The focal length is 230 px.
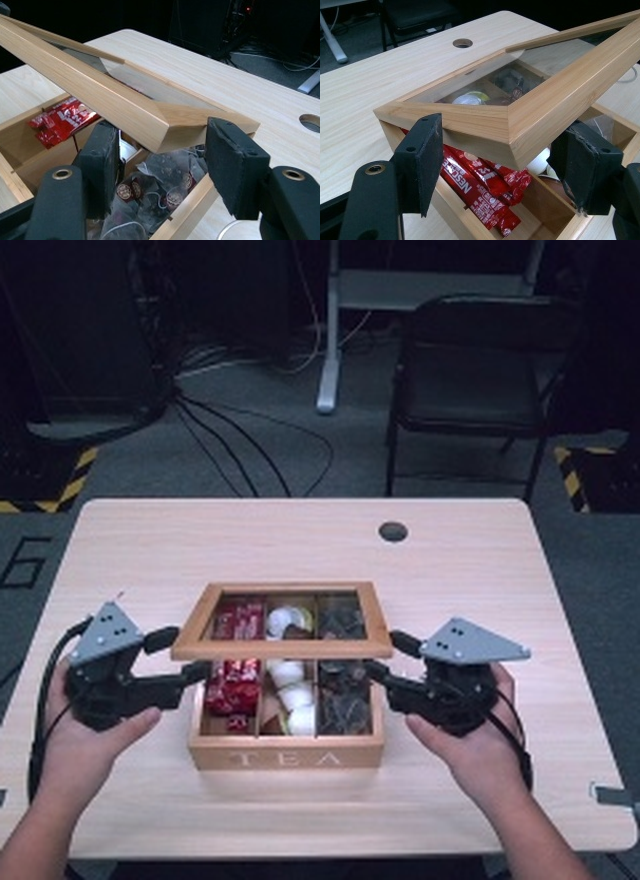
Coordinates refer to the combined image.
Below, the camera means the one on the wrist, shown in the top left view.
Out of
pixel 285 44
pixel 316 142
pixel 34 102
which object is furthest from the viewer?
pixel 285 44

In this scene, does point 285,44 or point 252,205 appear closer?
point 252,205

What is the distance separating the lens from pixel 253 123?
26.9 cm

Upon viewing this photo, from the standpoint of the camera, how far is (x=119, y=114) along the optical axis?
82 mm

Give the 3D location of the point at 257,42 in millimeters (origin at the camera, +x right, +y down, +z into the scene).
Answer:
(861, -688, 2109)

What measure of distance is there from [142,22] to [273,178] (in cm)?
188.6

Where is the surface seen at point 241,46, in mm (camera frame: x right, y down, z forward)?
(721, -651, 2102)

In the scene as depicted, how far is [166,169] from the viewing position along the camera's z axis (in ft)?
0.768

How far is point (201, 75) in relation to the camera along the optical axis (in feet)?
1.688

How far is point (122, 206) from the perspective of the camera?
208 millimetres

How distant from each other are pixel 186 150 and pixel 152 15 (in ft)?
5.504

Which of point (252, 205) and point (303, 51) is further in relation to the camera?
point (303, 51)

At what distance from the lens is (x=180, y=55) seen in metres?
0.583

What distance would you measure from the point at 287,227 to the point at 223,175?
27 mm

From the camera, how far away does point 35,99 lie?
0.415 m

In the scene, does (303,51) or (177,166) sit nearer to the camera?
(177,166)

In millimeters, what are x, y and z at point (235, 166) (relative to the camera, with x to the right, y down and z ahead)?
(23, 14, 72)

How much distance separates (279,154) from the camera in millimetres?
356

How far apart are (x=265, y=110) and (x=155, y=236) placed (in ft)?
1.111

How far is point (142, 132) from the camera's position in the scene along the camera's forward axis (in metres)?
0.078

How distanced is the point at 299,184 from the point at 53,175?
67mm

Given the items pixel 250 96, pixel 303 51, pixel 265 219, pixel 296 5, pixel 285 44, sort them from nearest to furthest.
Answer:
1. pixel 265 219
2. pixel 250 96
3. pixel 296 5
4. pixel 285 44
5. pixel 303 51

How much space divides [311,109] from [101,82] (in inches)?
18.47
